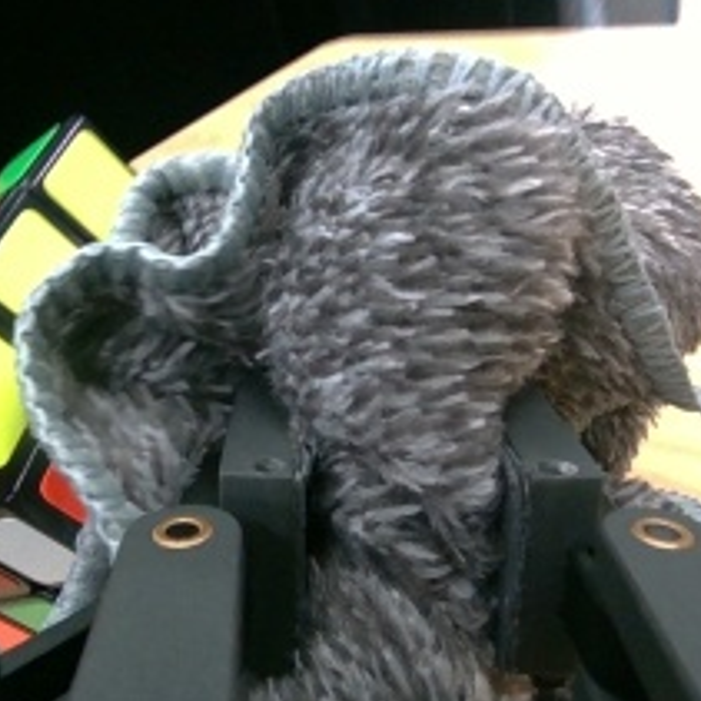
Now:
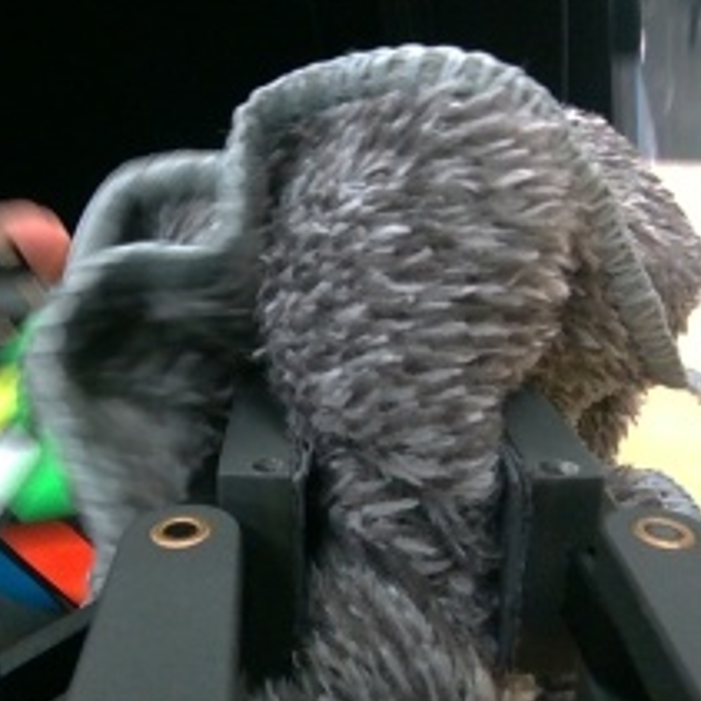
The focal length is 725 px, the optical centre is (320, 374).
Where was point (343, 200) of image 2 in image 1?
moved
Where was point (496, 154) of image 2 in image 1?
moved
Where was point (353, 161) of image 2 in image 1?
moved
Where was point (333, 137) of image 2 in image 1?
moved
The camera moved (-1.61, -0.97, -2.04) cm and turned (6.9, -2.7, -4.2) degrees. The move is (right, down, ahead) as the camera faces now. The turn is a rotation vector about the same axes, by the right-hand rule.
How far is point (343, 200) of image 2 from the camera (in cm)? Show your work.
Match in image 1: it moved, so can't triangulate
Estimated depth ≈ 8.1 cm
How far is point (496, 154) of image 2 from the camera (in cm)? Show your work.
Match in image 1: it moved, so can't triangulate
Estimated depth ≈ 7.9 cm
